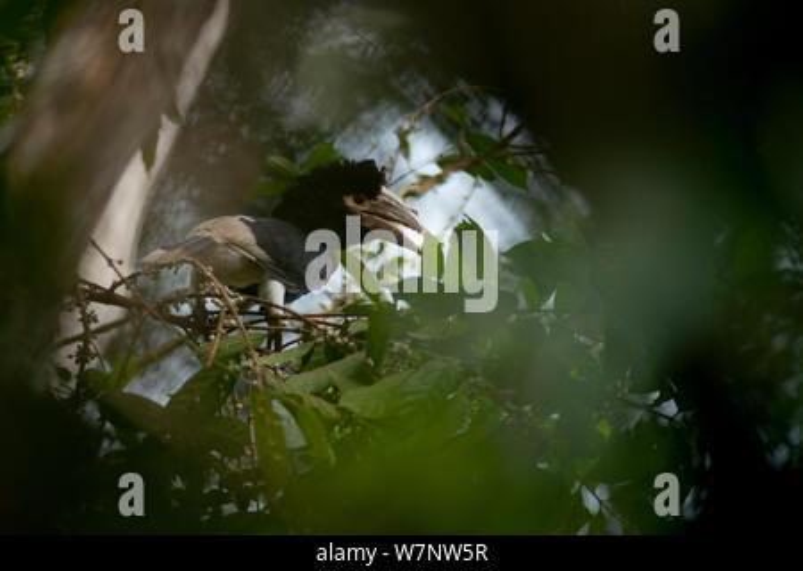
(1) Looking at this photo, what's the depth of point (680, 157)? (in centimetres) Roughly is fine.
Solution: 113 cm
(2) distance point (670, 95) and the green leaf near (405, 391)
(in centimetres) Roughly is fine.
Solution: 45 cm
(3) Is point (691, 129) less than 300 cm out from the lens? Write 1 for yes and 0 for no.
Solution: 1
